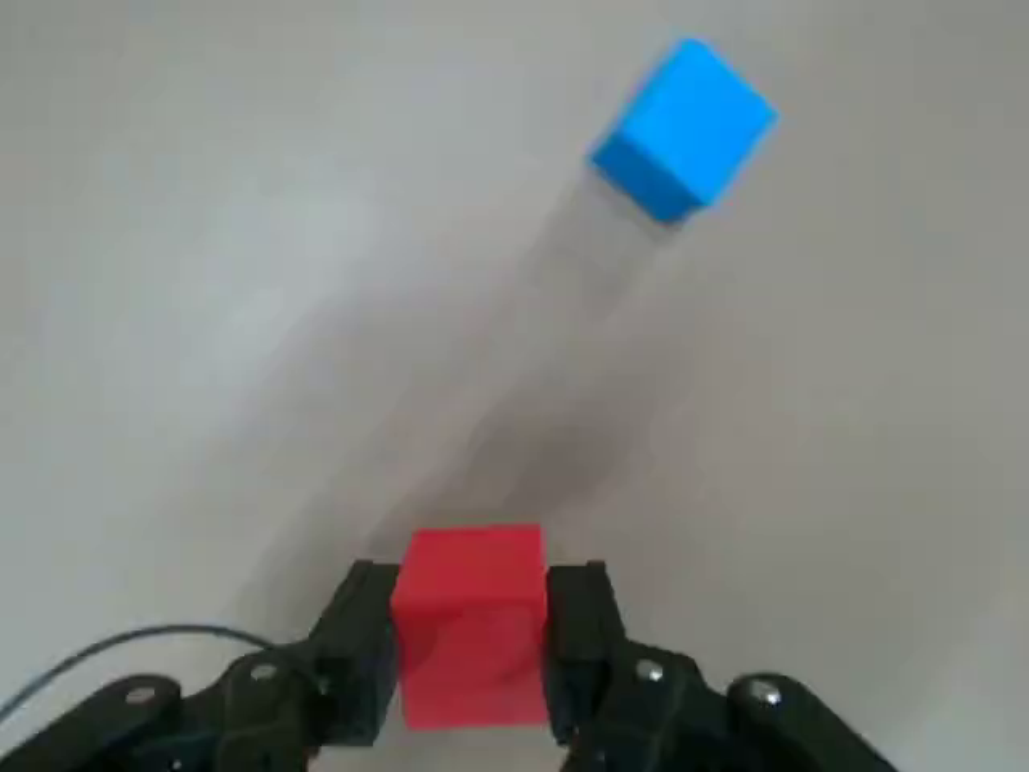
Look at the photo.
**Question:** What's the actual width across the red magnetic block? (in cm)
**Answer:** 2.9 cm

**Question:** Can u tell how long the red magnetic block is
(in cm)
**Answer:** 4.4 cm

